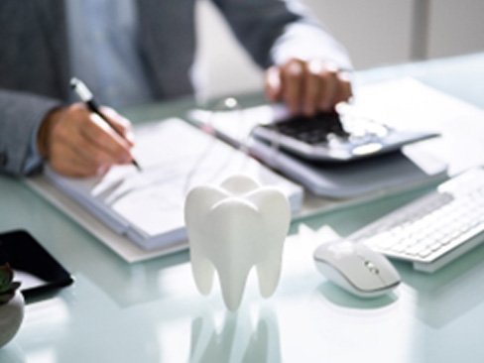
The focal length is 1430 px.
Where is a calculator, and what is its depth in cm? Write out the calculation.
Position in the image: (336, 137)
Edges: (253, 135), (437, 135)
Apparent size = 437 − 253 = 184 px
Real size ≈ 21.2 cm
Distance from the camera = focal length × real size / apparent size = 1430 × 21.2 / 184 = 164.8 cm
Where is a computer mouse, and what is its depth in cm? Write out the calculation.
Position in the image: (356, 268)
Edges: (314, 251), (397, 285)
Apparent size = √((397 − 314)² + (285 − 251)²) = 90 px
Real size ≈ 8.5 cm
Distance from the camera = focal length × real size / apparent size = 1430 × 8.5 / 90 = 135.1 cm
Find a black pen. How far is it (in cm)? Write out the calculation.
Position in the image: (93, 106)
Edges: (72, 77), (140, 171)
Apparent size = √((140 − 72)² + (171 − 77)²) = 116 px
Real size ≈ 13.1 cm
Distance from the camera = focal length × real size / apparent size = 1430 × 13.1 / 116 = 161.5 cm
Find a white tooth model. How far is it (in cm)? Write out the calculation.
Position in the image: (236, 235)
Edges: (232, 310), (239, 176)
Apparent size = √((239 − 232)² + (310 − 176)²) = 134 px
Real size ≈ 12.6 cm
Distance from the camera = focal length × real size / apparent size = 1430 × 12.6 / 134 = 134.5 cm
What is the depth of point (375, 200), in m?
1.571
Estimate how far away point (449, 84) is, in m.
1.998
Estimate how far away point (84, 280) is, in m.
1.411
